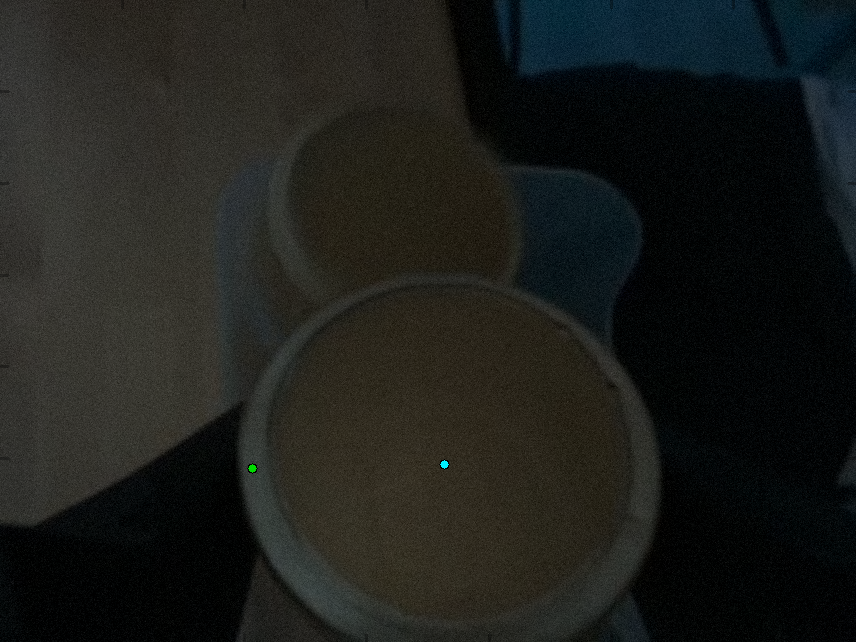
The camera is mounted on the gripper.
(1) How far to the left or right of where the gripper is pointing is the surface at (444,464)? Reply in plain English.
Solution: Should be 0.2 cm right.
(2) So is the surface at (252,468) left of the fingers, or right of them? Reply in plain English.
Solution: Looks like left.
